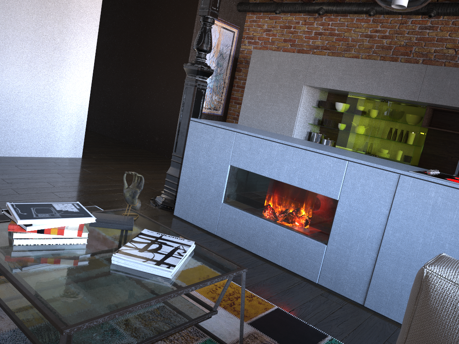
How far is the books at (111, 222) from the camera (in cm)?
174.5
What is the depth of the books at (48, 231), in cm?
148.0
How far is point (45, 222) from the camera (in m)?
1.49
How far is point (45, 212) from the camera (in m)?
1.49
